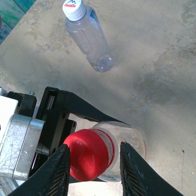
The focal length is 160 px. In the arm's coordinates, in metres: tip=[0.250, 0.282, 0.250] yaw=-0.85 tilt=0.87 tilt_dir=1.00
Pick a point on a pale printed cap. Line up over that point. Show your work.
Pale printed cap: pixel (73, 9)
Going straight down, the gripper lands at: (95, 151)
Gap right in the picture ≈ -0.053 m
Gap up in the picture ≈ 0.197 m
Picture right, in the arm's axes = (cos(yaw), sin(yaw)) = (cos(-0.85), sin(-0.85)) = (0.660, -0.751)
Picture up, in the arm's axes = (-sin(yaw), cos(yaw)) = (0.751, 0.660)
Move = gap right · picture right + gap up · picture up = -0.053 · (0.660, -0.751) + 0.197 · (0.751, 0.660) = (0.113, 0.170) m
Target = tip + move = (0.250, 0.282) + (0.113, 0.170) = (0.363, 0.452) m
Length of the move = √(0.113² + 0.170²) = 0.204 m
Already lined up (within 0.02 m)? 0.204 ≥ 0.02, so no
